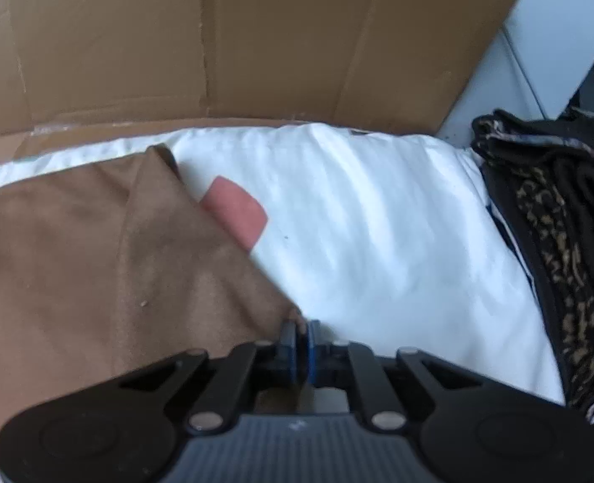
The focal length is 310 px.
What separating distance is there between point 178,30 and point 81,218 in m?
0.161

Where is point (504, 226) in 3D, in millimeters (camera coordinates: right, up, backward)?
(171, 14, -214)

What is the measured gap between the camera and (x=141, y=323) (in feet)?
0.422

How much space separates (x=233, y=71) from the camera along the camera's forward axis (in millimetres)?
230

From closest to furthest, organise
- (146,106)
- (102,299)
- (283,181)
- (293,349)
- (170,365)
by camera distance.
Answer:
(170,365) → (293,349) → (102,299) → (283,181) → (146,106)

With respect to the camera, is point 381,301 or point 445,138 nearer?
point 381,301

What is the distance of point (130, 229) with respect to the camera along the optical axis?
149 mm

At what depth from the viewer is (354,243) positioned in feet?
0.627

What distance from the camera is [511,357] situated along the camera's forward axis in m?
0.159

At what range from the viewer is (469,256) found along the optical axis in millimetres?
199

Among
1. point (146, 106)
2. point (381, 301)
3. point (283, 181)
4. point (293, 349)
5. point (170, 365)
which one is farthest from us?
point (146, 106)

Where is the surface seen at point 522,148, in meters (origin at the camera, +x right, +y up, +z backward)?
(0.176, 0.075, -0.188)

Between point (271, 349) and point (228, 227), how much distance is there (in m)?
0.098

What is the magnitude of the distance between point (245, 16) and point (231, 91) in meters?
0.075

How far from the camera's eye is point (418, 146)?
25.0cm

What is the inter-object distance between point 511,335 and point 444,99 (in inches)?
8.54

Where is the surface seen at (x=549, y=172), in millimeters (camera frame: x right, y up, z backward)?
(183, 52, -165)

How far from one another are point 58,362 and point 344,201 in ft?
0.654

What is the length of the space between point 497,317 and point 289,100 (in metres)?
0.244

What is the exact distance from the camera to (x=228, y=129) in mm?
234

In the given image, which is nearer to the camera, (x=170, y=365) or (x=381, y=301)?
(x=170, y=365)

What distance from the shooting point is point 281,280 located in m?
0.171

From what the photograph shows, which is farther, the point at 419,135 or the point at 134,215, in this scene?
the point at 419,135
